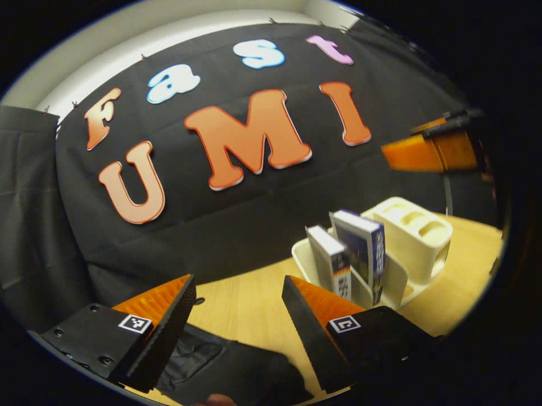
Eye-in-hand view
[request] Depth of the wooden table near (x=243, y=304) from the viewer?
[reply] 19.5 in
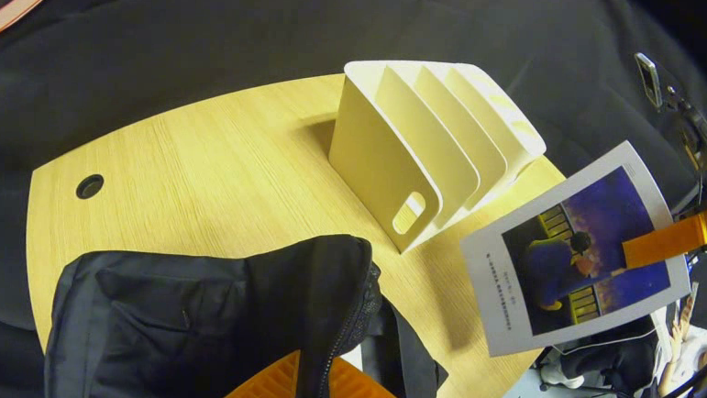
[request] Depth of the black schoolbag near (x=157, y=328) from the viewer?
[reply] 8.8 in
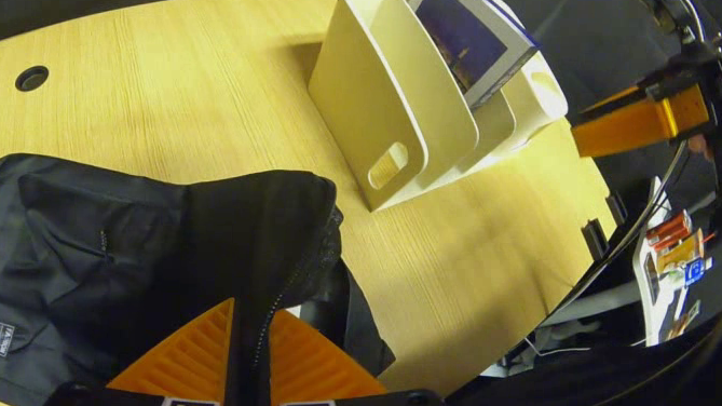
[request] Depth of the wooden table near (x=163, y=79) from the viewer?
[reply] 14.8 in
